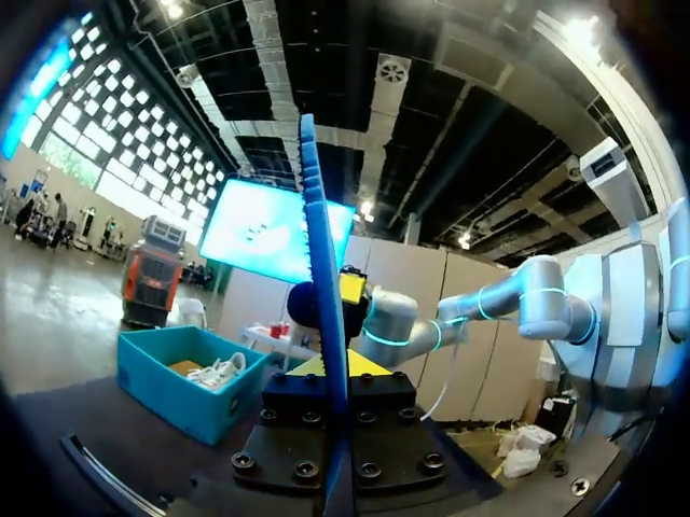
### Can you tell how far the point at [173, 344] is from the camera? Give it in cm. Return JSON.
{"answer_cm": 54.1}

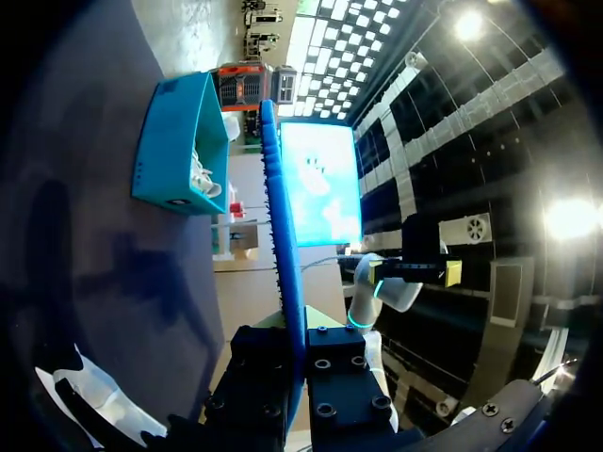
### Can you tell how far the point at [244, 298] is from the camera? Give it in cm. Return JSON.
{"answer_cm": 207.0}

